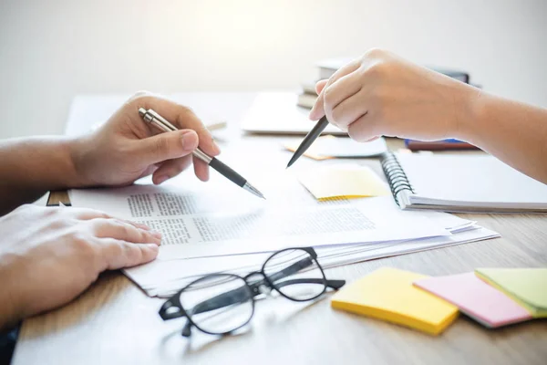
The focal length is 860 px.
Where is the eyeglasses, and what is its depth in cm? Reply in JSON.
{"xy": [242, 293], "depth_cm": 53.6}
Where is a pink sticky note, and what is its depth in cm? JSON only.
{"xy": [476, 298], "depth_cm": 52.6}
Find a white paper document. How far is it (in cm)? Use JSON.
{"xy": [253, 218], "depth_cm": 65.3}
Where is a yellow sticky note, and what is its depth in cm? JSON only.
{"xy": [396, 301], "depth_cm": 52.4}
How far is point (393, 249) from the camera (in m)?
0.601
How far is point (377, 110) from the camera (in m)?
0.656
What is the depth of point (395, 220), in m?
0.649
